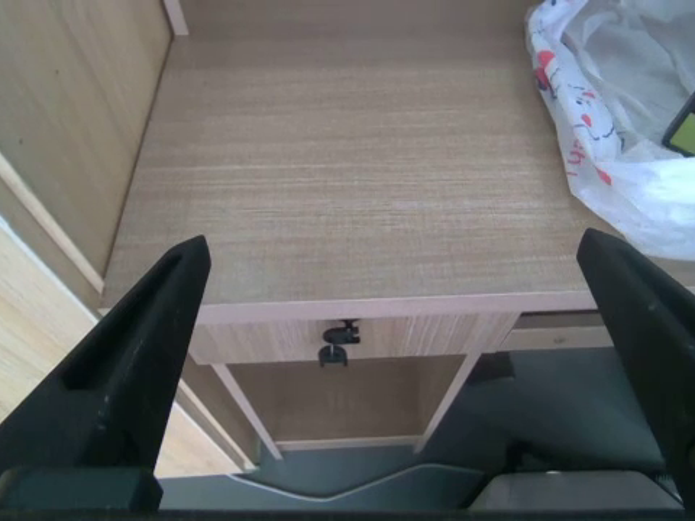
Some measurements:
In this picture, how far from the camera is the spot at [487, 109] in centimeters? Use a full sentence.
The camera sees the spot at [487, 109] at a depth of 44.3 centimetres.

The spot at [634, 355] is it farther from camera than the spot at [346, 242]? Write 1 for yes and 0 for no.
0

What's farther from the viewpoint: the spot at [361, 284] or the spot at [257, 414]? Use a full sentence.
Depth comparison of the spot at [361, 284] and the spot at [257, 414]: the farther is the spot at [257, 414].

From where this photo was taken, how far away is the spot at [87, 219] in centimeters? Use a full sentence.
The distance between the lens and the spot at [87, 219] is 32.0 centimetres.

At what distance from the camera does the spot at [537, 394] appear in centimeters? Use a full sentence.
From the viewpoint of this photo, the spot at [537, 394] is 99.7 centimetres away.

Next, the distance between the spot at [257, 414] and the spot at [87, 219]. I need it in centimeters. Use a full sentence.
The direct distance between the spot at [257, 414] and the spot at [87, 219] works out to 41.7 centimetres.

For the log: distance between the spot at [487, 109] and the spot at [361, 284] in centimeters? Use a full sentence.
Going straight from the spot at [487, 109] to the spot at [361, 284] covers 22.6 centimetres.

